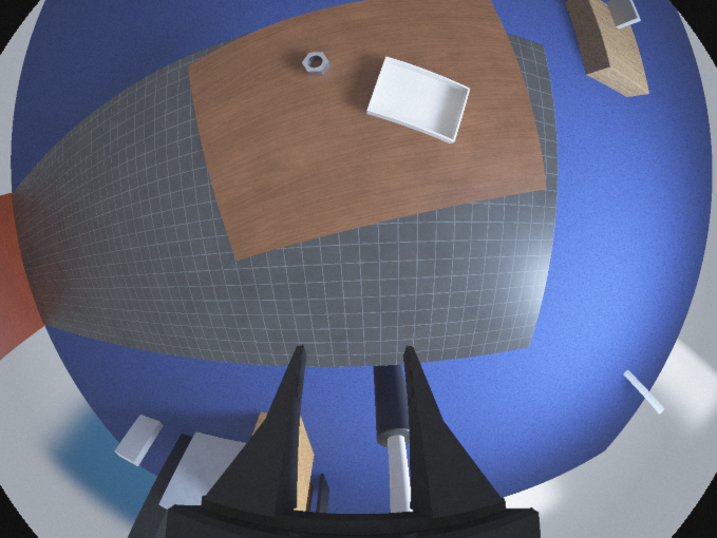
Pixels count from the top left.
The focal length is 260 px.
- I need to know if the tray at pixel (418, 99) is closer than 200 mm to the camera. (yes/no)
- no
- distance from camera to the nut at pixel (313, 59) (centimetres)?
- roughly 27.4 cm
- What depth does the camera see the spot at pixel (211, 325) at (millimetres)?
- roughly 429 mm
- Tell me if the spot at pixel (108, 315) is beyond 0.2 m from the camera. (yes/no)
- yes
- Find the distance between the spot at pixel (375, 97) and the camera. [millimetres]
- roughly 298 mm
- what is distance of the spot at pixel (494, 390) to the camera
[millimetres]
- roughly 1501 mm
